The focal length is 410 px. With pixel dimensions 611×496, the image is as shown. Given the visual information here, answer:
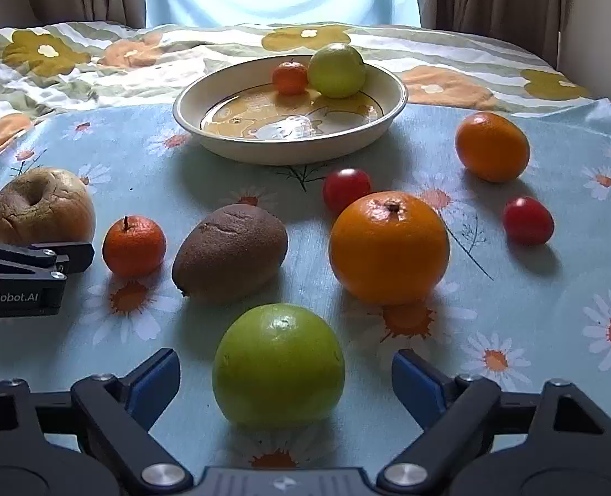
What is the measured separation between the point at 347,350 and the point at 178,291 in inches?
3.90

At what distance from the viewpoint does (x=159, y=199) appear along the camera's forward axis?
0.288m

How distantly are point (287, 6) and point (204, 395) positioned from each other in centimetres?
163.6

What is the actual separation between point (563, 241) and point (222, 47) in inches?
42.49

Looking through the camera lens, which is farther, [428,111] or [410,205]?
[428,111]

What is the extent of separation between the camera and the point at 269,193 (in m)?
0.284

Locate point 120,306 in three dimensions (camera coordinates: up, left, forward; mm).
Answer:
(-33, 105, 216)

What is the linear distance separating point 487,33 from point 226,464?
160.8 cm

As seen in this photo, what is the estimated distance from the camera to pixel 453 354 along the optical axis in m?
0.186

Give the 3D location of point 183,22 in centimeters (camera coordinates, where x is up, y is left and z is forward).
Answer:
(97.0, 50.8, 151.7)

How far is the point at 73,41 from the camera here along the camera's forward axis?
1184 mm

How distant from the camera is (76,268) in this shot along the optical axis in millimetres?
203

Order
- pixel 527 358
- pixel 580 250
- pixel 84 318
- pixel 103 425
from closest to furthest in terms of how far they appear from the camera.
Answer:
pixel 103 425
pixel 527 358
pixel 84 318
pixel 580 250

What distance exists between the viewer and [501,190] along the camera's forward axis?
277mm

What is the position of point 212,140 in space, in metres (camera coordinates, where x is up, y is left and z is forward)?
(0.078, 0.066, 0.285)

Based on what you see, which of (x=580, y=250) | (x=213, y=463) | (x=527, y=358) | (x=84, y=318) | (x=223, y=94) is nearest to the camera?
(x=213, y=463)

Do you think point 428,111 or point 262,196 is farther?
point 428,111

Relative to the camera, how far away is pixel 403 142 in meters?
0.328

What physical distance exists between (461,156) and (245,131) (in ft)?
0.580

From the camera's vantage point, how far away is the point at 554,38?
1.146m

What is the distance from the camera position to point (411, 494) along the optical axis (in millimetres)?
53

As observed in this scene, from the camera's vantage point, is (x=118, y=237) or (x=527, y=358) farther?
(x=118, y=237)

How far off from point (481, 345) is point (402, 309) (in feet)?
0.150
